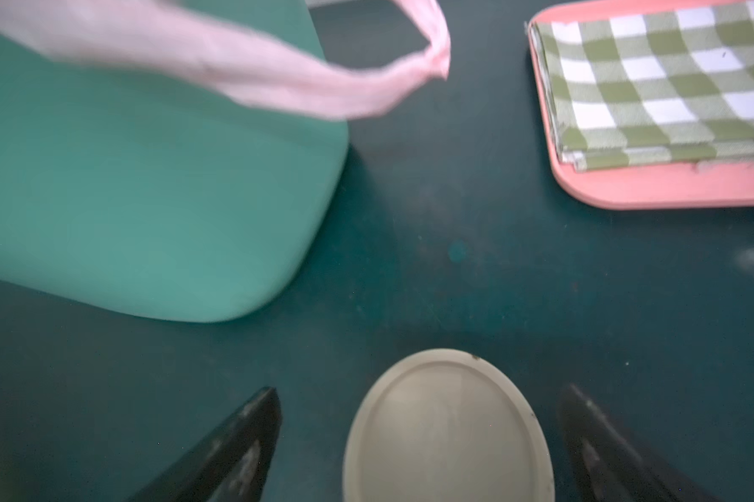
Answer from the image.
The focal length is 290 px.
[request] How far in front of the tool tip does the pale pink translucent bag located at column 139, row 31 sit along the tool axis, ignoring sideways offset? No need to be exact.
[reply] 1 in
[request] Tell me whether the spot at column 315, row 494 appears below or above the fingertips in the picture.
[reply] below
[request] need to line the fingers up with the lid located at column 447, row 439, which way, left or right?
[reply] right
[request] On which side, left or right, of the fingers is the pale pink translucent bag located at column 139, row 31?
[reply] left
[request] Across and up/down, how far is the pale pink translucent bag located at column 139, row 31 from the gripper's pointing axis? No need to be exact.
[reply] left: 3 in, then up: 4 in
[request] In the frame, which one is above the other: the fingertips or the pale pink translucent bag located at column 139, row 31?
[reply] the pale pink translucent bag located at column 139, row 31
